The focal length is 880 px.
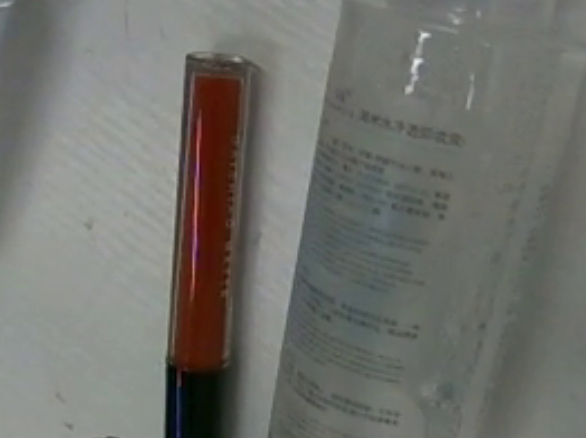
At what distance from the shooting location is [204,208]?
18.1 cm

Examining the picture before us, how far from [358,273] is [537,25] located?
0.166 feet

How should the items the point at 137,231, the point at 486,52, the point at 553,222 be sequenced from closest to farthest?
the point at 486,52 → the point at 553,222 → the point at 137,231

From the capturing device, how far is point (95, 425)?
215 millimetres

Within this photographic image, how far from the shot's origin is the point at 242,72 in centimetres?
17.5

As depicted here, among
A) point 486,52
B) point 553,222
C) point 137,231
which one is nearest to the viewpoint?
point 486,52

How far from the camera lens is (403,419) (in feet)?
0.49

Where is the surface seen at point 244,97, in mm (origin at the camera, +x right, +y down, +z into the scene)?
(-9, -23, 177)

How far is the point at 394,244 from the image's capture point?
0.14m

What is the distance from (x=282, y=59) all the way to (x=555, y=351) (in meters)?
0.08

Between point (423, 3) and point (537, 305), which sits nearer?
point (423, 3)

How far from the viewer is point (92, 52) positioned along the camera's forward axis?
0.620 ft

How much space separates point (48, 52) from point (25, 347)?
0.233ft

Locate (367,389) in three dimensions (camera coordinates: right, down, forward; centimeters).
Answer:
(1.3, 2.9, 14.9)

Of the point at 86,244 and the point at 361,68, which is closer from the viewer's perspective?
the point at 361,68

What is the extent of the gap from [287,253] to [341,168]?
1.82 inches

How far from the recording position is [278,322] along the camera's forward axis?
0.19m

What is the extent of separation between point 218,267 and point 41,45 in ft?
0.20

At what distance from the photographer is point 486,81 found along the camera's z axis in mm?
139

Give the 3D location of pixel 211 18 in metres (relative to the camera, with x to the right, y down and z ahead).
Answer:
(-0.016, -0.039, 0.180)

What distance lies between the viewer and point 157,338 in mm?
203

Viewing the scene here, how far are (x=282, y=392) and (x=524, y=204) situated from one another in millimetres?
56
